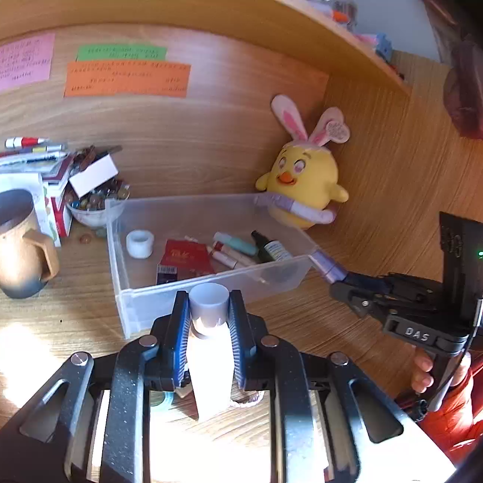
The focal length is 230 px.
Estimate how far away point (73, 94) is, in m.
0.261
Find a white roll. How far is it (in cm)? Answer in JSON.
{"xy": [139, 243], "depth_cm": 29.8}
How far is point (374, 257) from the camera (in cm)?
36.2
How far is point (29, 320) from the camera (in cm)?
19.4
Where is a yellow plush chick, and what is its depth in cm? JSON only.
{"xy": [303, 185], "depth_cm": 38.0}
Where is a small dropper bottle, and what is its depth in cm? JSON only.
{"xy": [271, 249], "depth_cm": 32.1}
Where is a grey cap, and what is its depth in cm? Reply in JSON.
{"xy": [208, 302], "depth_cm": 10.7}
